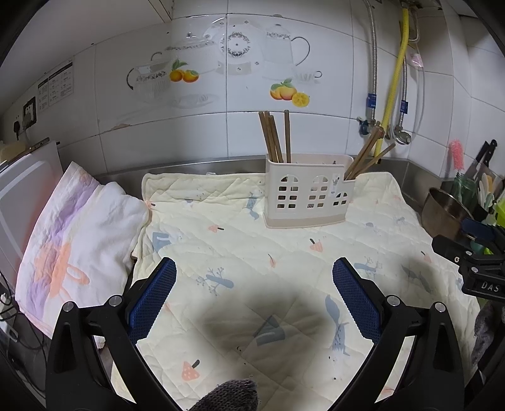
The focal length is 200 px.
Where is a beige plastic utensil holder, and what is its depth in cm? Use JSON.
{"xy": [307, 192], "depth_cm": 36.6}
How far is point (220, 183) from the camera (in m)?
0.432
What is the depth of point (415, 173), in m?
0.516
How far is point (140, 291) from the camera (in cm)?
7.2
